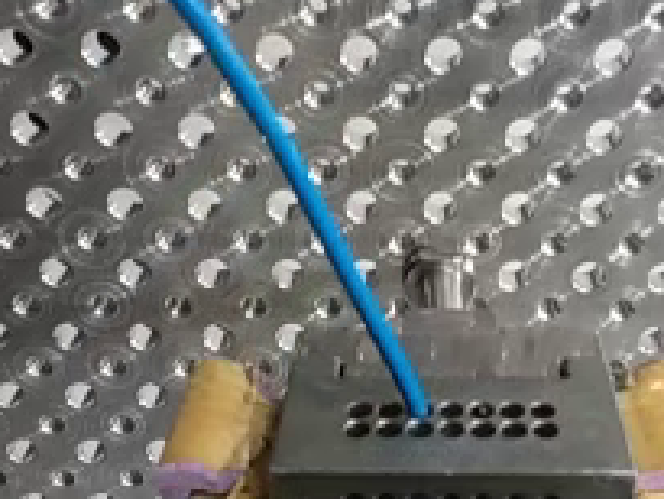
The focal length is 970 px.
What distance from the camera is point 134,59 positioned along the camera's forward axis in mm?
233

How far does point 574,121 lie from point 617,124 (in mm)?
10

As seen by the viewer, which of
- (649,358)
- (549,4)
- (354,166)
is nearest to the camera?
(549,4)

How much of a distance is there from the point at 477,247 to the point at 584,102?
0.047m

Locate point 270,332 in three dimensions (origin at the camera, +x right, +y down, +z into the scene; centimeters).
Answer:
(-1.7, 2.2, 26.7)

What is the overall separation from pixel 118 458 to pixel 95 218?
3.07 inches

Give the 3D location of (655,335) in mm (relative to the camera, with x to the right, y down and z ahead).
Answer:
(88, 24, 260)

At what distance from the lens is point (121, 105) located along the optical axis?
23.9 centimetres

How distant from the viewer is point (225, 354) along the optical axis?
273mm

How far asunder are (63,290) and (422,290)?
95 mm

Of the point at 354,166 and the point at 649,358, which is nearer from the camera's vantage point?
the point at 354,166

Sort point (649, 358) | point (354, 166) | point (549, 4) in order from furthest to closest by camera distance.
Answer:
point (649, 358) > point (354, 166) > point (549, 4)

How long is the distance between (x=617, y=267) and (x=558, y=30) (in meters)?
0.066

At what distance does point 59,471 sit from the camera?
0.296 m

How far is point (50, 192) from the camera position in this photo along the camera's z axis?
0.252 metres

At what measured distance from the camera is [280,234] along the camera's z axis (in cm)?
25.3

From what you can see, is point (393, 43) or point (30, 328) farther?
point (30, 328)

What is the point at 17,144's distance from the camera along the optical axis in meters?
0.247

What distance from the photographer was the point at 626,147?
0.235m

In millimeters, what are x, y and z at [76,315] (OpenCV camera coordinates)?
(-68, 18, 269)

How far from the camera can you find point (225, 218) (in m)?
0.252

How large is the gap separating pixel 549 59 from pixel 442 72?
25 millimetres

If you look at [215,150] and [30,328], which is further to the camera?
[30,328]
